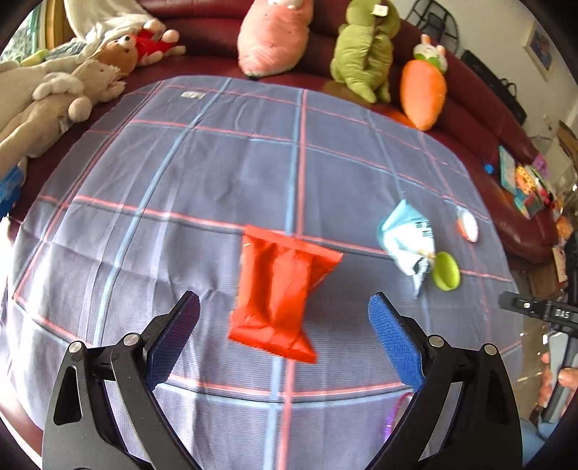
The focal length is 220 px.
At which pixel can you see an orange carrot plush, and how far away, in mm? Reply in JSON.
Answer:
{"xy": [422, 90], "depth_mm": 639}

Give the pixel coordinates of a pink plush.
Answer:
(273, 36)

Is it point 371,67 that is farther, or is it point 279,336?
point 371,67

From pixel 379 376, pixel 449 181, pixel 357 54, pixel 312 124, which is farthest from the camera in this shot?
pixel 357 54

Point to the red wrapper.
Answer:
[280,293]

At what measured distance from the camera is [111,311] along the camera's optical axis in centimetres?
14.6

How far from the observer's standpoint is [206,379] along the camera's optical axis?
0.141m

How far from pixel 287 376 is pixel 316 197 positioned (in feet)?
0.645

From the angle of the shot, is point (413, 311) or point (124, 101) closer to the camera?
point (413, 311)

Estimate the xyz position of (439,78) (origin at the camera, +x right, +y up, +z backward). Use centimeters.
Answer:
(68.2, 68.2, -59.7)

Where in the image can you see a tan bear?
(105, 68)

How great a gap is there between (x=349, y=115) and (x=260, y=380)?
485 mm

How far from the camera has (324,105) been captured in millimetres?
414

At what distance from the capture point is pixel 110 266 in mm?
165

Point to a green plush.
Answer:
(365,47)

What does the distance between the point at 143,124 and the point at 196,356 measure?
0.337 metres

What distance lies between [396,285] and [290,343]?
154 mm

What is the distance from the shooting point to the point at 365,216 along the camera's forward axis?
0.870ft

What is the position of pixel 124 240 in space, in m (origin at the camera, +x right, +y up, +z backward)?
(-0.158, -0.006, -0.182)

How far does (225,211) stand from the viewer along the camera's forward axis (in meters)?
0.226

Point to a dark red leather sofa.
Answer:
(484, 108)

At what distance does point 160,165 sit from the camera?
238 millimetres

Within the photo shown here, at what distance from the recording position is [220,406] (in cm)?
13.1
